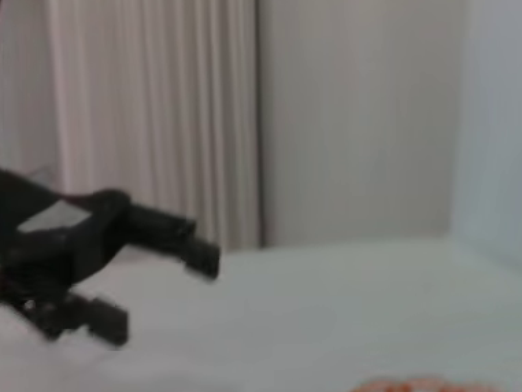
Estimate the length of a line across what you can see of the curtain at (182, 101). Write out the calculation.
Physical size: about 34.4 cm
Edges: (56, 104), (256, 100)
Size in pixels = sqrt((256 - 56)^2 + (104 - 100)^2) = 200 px
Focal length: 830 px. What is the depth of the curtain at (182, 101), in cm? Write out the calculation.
Depth = focal length * physical size / size in pixels = 830 * 34.4 / 200 = 142.8 cm
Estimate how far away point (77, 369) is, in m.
0.550
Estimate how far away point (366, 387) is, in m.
0.523
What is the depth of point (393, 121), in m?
1.105
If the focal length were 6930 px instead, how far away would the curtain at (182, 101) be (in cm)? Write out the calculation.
Depth = focal length * physical size / size in pixels = 6930 * 34.4 / 200 = 1192.0 cm
